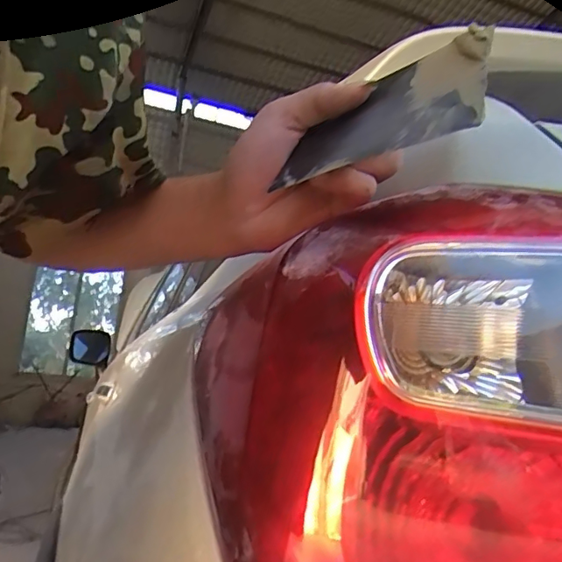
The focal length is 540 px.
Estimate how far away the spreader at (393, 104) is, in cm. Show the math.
Edge pixels: (269, 191), (487, 61)
Actual size ≈ 13.7 cm
Size in the image = sqrt((487 - 269)^2 + (191 - 61)^2) = 254 px
Distance = focal length * actual size / size in the image = 540 * 13.7 / 254 = 29.1 cm
